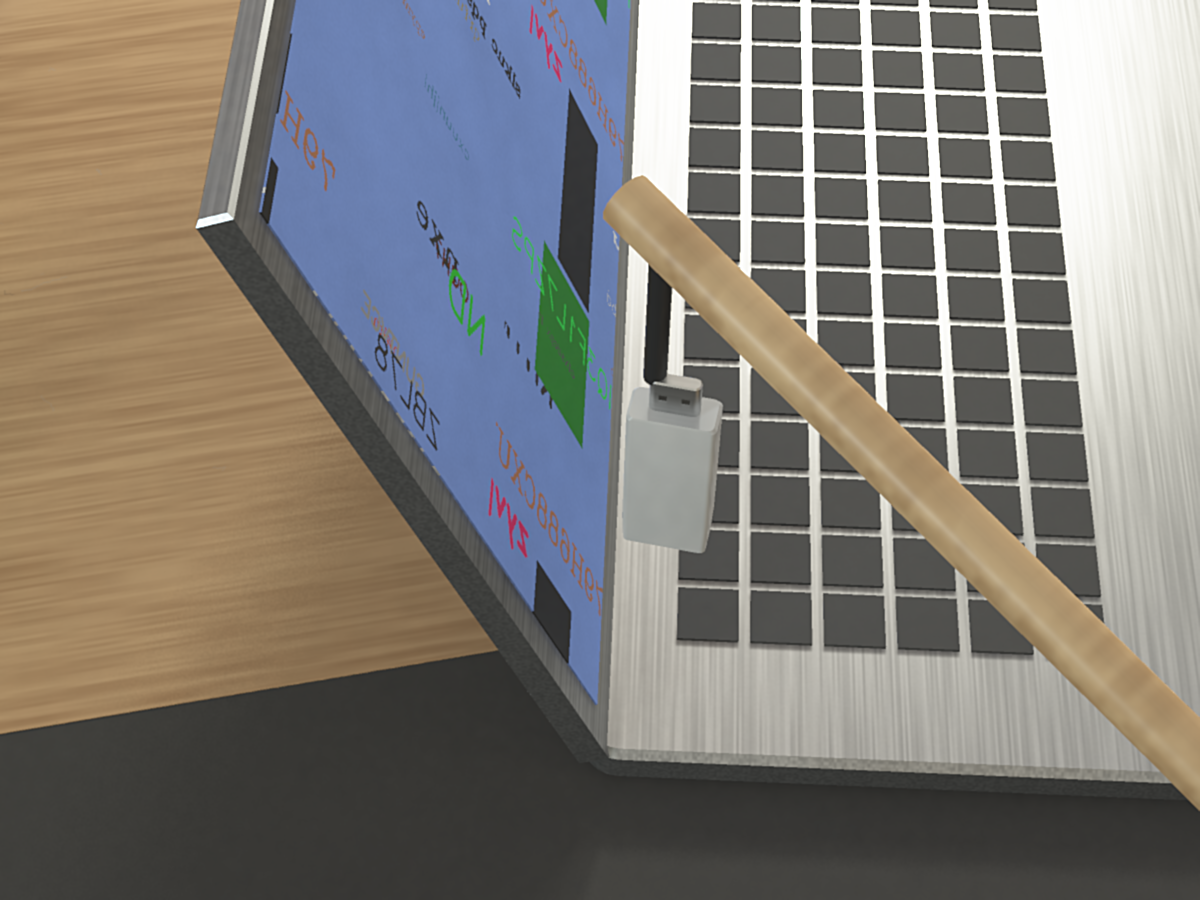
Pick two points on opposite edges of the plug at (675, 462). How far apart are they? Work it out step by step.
Physical size ≈ 1.5 cm
Opposite edges: (624, 458), (716, 466)
Size in pixels = √((716 − 624)² + (466 − 458)²) = 92 px
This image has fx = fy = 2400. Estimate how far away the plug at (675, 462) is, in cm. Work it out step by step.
Distance from the camera = focal length × physical size ÷ size in pixels = 2400 × 1.5 ÷ 92 = 39.1 cm
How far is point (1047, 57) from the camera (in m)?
0.757
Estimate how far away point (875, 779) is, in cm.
60.2
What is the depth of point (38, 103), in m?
0.754
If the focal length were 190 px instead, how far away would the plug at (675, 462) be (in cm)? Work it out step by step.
Distance from the camera = focal length × physical size ÷ size in pixels = 190 × 1.5 ÷ 92 = 3.1 cm
